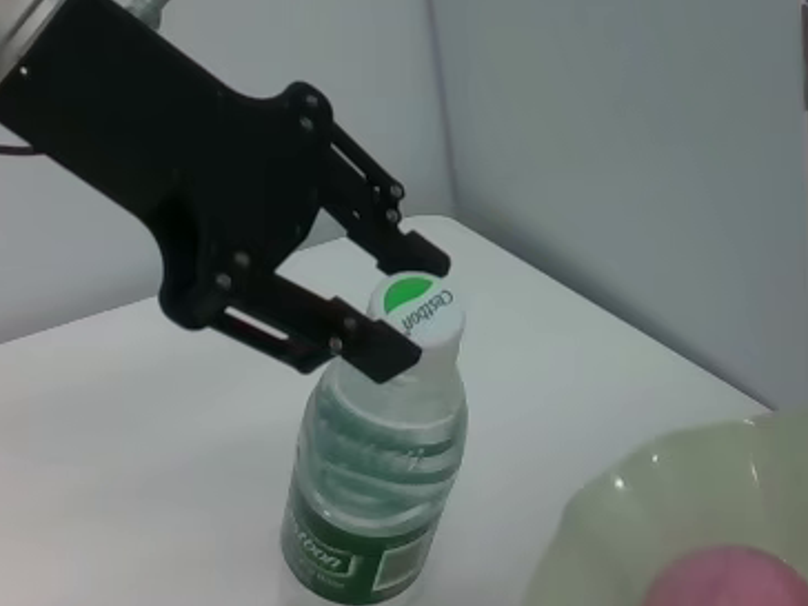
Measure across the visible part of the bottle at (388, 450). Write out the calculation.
Real size ~ 5.9 cm
Opposite edges: (299, 425), (457, 470)
Apparent size = sqrt((457 - 299)**2 + (470 - 425)**2) = 164 px
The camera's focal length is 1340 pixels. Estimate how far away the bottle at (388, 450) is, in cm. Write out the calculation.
Depth = focal length * real size / apparent size = 1340 * 5.9 / 164 = 48.2 cm
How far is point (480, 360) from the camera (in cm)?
73.0
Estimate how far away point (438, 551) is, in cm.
57.6
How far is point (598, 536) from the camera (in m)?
0.50
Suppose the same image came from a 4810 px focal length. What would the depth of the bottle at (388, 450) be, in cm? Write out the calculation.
Depth = focal length * real size / apparent size = 4810 * 5.9 / 164 = 173.0 cm
